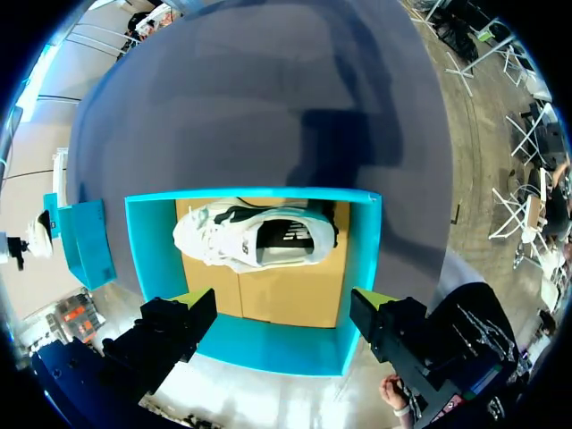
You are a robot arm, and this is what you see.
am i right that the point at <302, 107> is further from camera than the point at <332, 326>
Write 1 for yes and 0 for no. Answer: 0
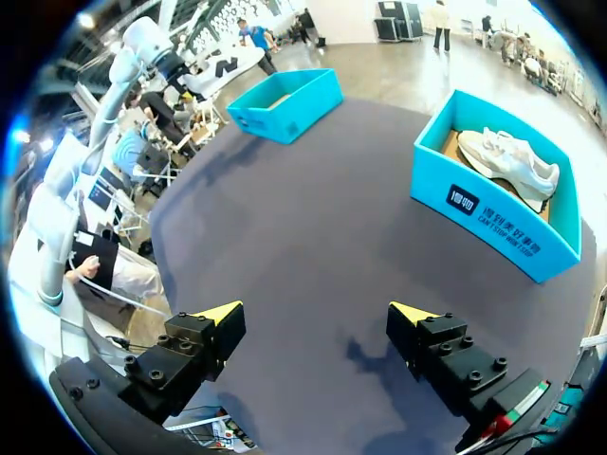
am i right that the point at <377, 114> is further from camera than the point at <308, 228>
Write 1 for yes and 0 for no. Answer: 1
